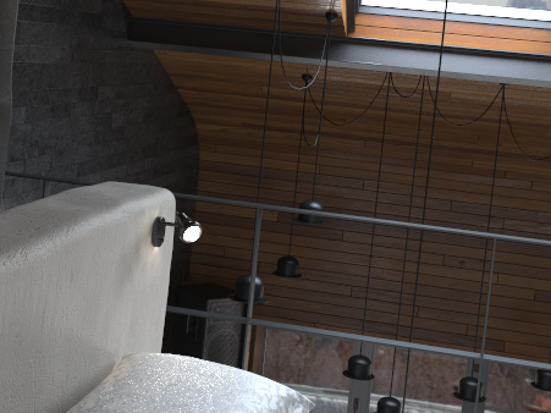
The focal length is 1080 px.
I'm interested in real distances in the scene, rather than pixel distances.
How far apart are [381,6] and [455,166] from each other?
7.60ft

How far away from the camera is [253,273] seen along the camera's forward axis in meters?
4.45

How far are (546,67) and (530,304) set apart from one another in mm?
2878

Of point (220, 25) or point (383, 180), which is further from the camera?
point (383, 180)

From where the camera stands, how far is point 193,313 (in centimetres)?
452

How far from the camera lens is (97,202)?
277 cm

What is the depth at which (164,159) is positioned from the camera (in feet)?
26.4

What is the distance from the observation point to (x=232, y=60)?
734cm

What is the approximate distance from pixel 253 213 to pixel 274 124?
911mm

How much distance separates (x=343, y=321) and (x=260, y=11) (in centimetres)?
346

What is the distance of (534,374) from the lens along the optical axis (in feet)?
30.7

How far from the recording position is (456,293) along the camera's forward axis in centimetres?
891

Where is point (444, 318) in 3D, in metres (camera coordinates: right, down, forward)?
(1.36, 0.89, 8.96)

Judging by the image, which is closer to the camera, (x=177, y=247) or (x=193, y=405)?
(x=193, y=405)

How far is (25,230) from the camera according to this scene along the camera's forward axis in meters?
2.32

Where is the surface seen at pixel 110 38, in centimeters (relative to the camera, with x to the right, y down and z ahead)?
(-100, -102, 647)

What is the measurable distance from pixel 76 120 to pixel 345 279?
141 inches

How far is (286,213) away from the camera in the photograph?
29.8 ft

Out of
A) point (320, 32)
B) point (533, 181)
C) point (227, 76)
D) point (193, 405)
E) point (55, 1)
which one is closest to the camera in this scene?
point (193, 405)

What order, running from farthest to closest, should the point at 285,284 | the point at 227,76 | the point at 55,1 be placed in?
1. the point at 285,284
2. the point at 227,76
3. the point at 55,1

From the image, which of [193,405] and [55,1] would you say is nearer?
[193,405]

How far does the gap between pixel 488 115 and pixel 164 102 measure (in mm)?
2304

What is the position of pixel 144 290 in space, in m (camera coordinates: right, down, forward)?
(-0.36, 0.23, 2.98)
